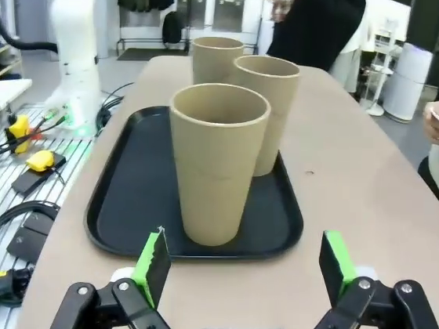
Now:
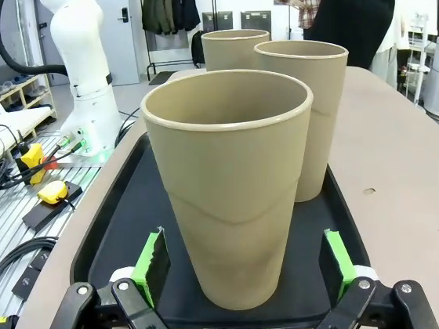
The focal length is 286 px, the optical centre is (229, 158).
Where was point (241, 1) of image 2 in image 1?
out of view
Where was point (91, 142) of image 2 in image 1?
[74, 117]
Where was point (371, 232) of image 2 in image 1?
[307, 202]
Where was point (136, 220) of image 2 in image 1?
[132, 184]
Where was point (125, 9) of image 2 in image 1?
out of view
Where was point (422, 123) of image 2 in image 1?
[363, 126]
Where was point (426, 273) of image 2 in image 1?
[346, 234]
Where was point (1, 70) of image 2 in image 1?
out of view
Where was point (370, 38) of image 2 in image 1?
[336, 40]
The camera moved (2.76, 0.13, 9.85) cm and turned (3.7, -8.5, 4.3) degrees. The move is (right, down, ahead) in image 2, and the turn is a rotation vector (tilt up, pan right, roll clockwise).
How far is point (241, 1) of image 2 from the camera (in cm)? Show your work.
In image 1: out of view, so can't triangulate
Depth by eye ≈ 363.9 cm
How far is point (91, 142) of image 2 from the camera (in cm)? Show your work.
In image 1: (74, 117)
Lens distortion: too large to triangulate
Depth by eye ≈ 65.6 cm
